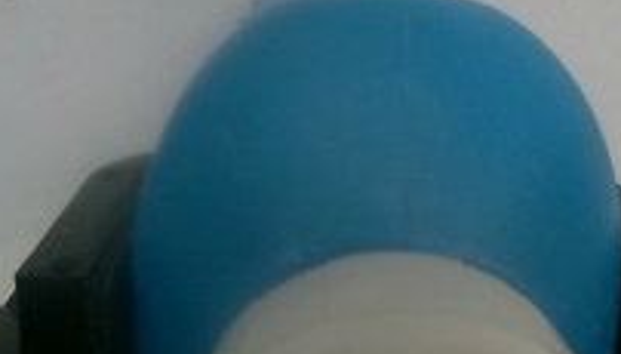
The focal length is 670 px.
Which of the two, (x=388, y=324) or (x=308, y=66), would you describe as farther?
(x=308, y=66)

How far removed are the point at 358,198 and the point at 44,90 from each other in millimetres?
183

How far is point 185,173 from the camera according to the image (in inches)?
3.11

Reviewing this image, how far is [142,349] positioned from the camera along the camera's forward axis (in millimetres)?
82

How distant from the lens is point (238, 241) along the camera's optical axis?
73 millimetres

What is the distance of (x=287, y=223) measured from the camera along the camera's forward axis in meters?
0.072

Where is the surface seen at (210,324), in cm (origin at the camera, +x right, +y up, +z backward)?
(-1.1, -1.6, -7.4)

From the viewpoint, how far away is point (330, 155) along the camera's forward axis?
73mm

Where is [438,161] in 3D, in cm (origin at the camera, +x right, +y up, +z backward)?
(1.4, 0.2, -7.3)

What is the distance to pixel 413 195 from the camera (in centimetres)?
7.1

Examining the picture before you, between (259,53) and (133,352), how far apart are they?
4.0 centimetres

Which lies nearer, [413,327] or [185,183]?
[413,327]

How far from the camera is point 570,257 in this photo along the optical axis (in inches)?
3.09

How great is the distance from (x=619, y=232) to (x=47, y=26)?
19.1 cm

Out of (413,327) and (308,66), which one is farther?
(308,66)

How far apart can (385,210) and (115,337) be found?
0.115 ft

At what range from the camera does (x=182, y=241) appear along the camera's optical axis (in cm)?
7.8

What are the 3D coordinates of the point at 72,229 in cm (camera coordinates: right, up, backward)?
(-3.0, -0.7, -8.3)

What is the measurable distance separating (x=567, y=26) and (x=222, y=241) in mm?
184

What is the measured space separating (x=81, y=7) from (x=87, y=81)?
0.025m

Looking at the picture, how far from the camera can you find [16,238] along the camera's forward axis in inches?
9.39
